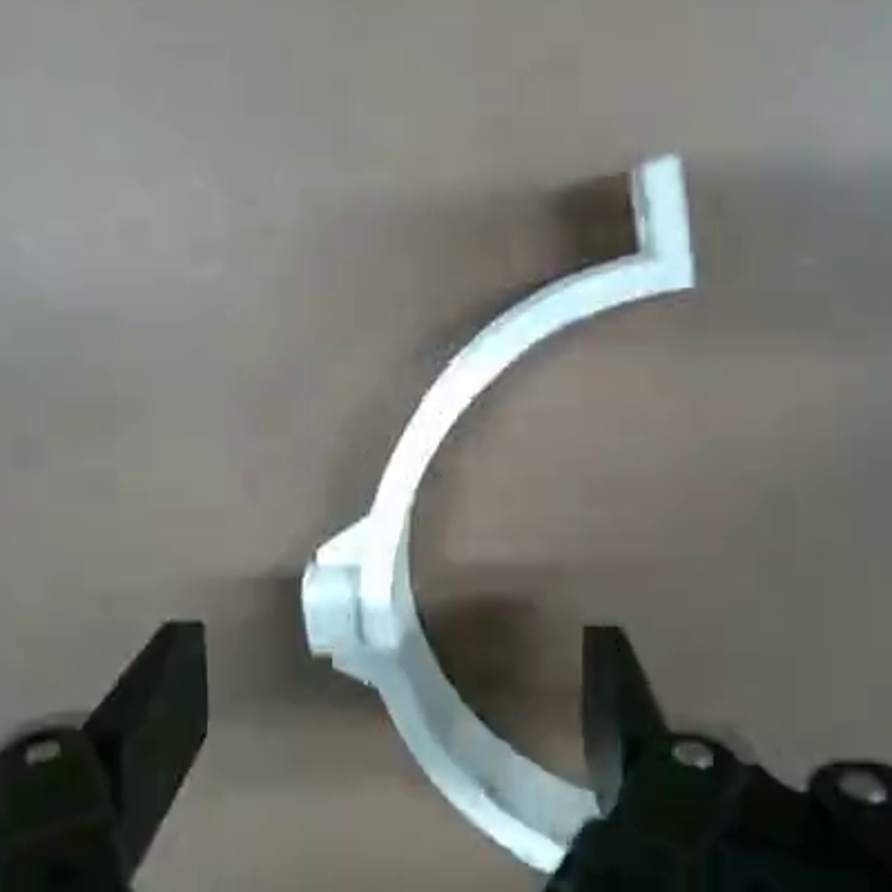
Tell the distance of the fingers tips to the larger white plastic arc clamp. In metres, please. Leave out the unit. 0.013
